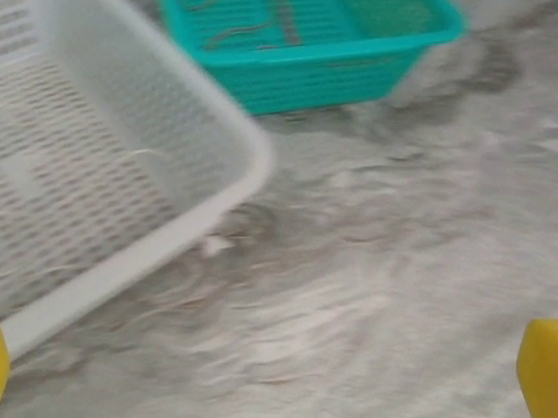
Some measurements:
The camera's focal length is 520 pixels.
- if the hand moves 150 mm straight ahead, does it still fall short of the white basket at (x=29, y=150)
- Yep
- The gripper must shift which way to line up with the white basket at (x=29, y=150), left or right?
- Left!
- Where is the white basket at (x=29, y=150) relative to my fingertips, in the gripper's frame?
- Left by 198 mm, then down by 116 mm, then forward by 330 mm
